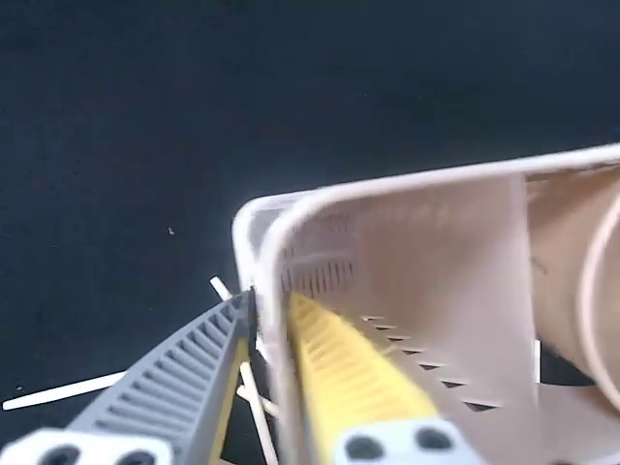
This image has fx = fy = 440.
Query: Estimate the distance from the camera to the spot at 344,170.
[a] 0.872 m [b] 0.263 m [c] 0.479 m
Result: [b] 0.263 m
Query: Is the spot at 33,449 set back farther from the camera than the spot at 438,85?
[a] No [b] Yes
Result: [a] No
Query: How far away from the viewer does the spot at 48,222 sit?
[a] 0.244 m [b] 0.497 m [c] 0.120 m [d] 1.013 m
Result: [a] 0.244 m
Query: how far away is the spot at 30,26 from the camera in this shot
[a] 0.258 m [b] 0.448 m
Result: [a] 0.258 m
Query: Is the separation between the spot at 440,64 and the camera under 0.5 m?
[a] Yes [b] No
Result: [a] Yes
